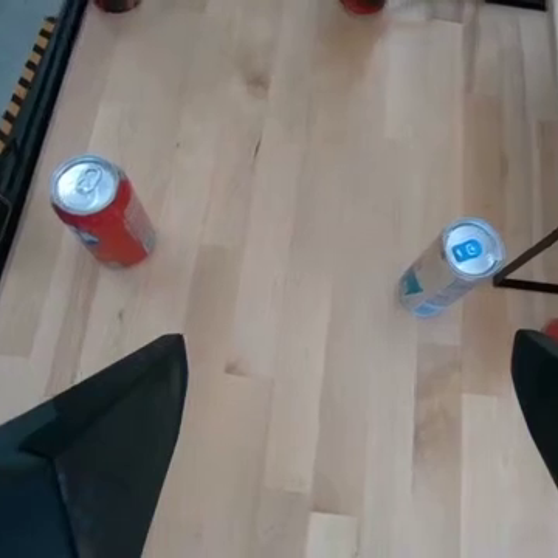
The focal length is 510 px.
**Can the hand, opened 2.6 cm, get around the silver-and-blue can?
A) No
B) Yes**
A

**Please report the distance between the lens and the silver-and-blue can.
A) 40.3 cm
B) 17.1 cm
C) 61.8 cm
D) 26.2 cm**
A

